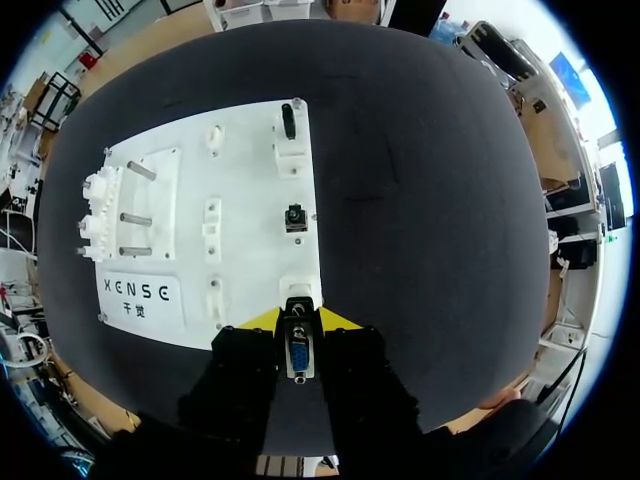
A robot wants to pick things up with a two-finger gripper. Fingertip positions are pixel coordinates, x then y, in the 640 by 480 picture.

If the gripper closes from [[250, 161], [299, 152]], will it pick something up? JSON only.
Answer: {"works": false, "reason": "slips"}

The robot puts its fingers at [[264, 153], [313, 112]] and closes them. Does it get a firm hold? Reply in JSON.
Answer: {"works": true}

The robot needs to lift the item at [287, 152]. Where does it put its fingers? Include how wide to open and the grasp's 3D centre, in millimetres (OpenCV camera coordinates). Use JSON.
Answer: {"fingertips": [[265, 137], [314, 132]], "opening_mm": 42, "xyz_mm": [-15, -84, 166]}

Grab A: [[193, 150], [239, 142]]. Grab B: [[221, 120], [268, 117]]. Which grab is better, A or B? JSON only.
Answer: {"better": "A", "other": "misses"}

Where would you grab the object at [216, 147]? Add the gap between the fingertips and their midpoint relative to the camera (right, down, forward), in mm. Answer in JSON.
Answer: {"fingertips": [[201, 143], [232, 137]], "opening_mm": 35, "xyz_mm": [-93, -94, 185]}

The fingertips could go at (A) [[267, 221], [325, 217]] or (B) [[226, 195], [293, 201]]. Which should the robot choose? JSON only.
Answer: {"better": "A", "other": "finger_hits_object"}

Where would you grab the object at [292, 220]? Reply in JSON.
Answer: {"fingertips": [[273, 221], [320, 220]]}

